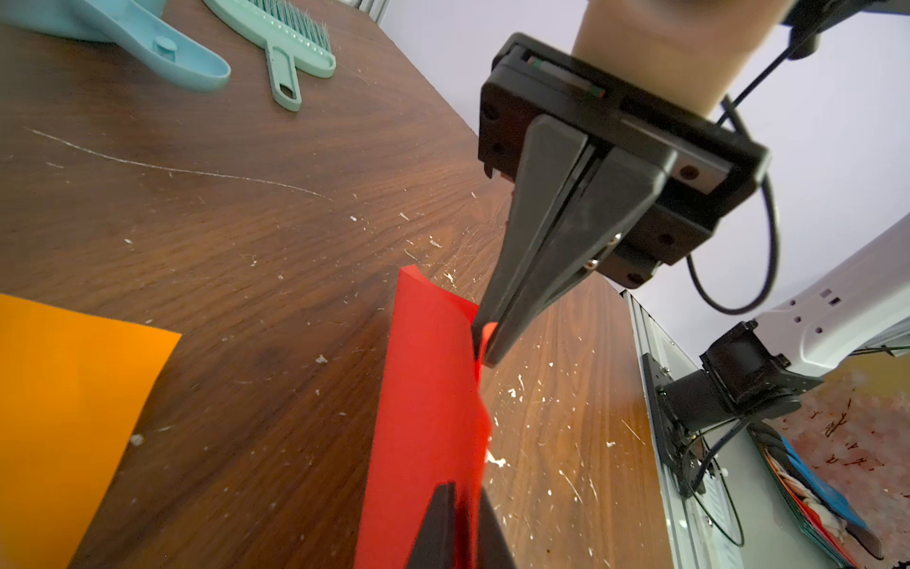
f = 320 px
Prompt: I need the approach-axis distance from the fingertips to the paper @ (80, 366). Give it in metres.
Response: The paper @ (80, 366): 0.029 m.

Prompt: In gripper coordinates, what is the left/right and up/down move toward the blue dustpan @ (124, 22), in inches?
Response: In gripper coordinates, pointing the fingers straight at the blue dustpan @ (124, 22) calls for a shift of 6.5 in left and 5.4 in up.

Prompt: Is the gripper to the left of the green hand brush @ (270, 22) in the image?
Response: Nope

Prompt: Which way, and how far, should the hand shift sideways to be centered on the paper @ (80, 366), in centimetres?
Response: 13.1 cm left to line up with the paper @ (80, 366).

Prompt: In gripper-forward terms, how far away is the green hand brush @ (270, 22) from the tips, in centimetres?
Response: 32.5 cm in the pointing direction.

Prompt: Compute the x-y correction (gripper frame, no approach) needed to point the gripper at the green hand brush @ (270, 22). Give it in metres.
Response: The alignment correction needed for the green hand brush @ (270, 22) in the gripper frame is 0.177 m left and 0.179 m up.

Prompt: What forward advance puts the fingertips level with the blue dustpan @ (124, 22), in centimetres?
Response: Still 14.3 cm.

